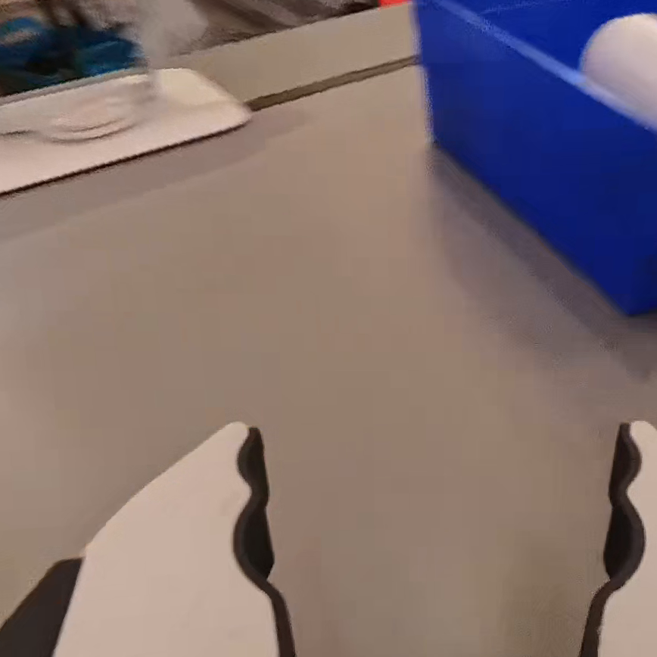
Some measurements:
Q1. Is the surface at (x=259, y=304) less than 0.65 m from the camera?
1. No 2. Yes
A1. 2

Q2. What distance separates the surface at (x=141, y=215) from the camera?
1. 0.480 m 2. 0.104 m 3. 0.224 m 4. 1.032 m
A2. 1

Q3. What's the range from the camera to the surface at (x=394, y=173)?
1. 0.297 m 2. 0.180 m 3. 0.810 m 4. 0.491 m
A3. 4

Q4. Find the depth of the surface at (x=279, y=40).
1. 0.414 m 2. 0.756 m 3. 0.227 m 4. 1.381 m
A4. 2

Q5. camera to the surface at (x=288, y=466) distance pls
1. 2.767 m 2. 0.598 m 3. 1.287 m 4. 0.278 m
A5. 4

